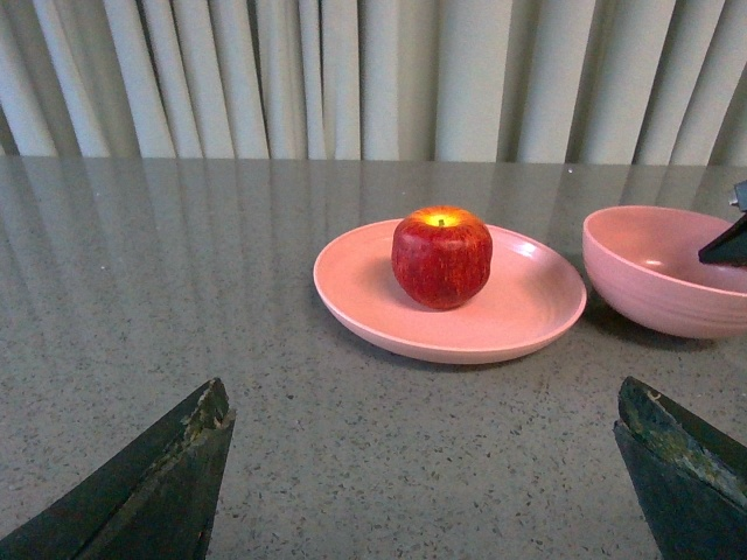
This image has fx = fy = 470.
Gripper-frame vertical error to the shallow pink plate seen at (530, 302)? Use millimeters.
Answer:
115 mm down
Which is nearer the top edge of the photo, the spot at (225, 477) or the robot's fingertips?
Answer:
The robot's fingertips
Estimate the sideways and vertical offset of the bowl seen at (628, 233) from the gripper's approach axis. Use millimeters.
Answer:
199 mm right and 81 mm down
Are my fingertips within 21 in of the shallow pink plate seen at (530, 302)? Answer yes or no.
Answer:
Yes
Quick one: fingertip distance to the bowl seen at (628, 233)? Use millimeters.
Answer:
~345 mm
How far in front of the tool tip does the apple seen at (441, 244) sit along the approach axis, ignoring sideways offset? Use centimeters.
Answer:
~19.7 cm
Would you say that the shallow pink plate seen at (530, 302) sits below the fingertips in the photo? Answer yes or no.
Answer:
No
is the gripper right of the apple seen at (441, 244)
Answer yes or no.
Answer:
No
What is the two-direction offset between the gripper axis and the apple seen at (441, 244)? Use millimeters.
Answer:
36 mm right and 58 mm down
